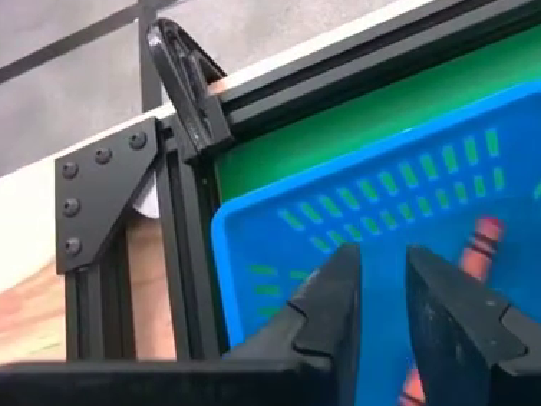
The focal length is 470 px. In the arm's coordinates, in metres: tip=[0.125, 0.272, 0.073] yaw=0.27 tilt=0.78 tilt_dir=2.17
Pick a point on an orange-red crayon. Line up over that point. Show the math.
Orange-red crayon: pixel (475, 260)
Spot straight below the gripper: (430, 305)
Error right in the picture ≈ 0.018 m
Error up in the picture ≈ 0.014 m
Picture right, in the arm's axes = (cos(yaw), sin(yaw)) = (cos(0.27), sin(0.27)) = (0.964, 0.267)
Picture up, in the arm's axes = (-sin(yaw), cos(yaw)) = (-0.267, 0.964)
Move = error right · picture right + error up · picture up = 0.018 · (0.964, 0.267) + 0.014 · (-0.267, 0.964) = (0.014, 0.018) m
Target = tip + move = (0.125, 0.272) + (0.014, 0.018) = (0.139, 0.290) m
Length of the move = √(0.014² + 0.018²) = 0.023 m
Already lined up (within 0.02 m)? 0.023 ≥ 0.02, so no
